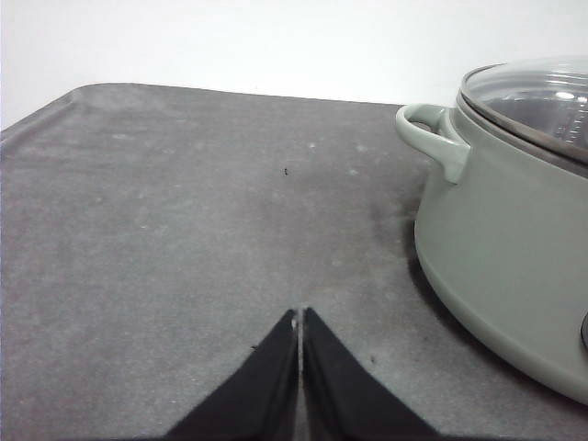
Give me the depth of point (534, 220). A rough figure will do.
203 millimeters from the camera.

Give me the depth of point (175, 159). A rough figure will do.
477 millimeters from the camera.

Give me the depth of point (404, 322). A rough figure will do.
287 millimeters from the camera.

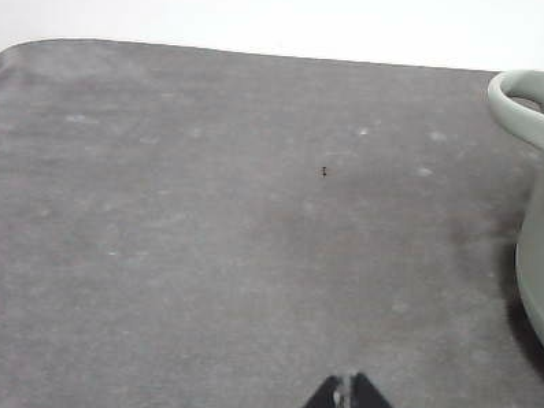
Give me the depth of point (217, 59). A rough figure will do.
708 millimeters from the camera.

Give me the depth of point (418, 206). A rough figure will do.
426 millimeters from the camera.

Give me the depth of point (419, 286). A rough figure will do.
344 millimeters from the camera.

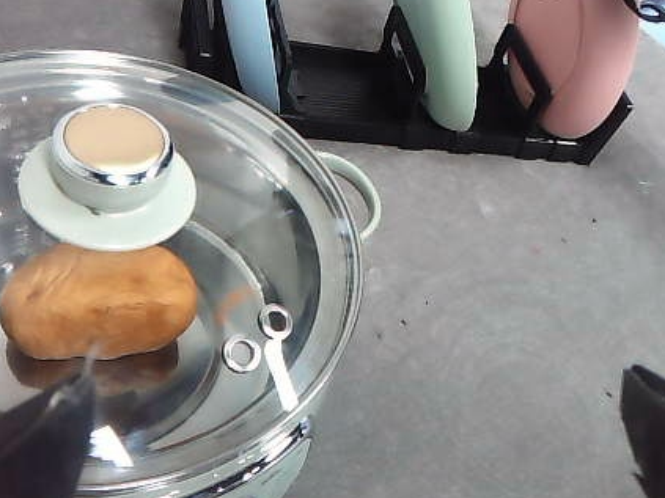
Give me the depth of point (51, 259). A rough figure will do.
364 millimeters from the camera.

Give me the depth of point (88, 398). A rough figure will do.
99 millimeters from the camera.

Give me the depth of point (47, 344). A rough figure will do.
363 millimeters from the camera.

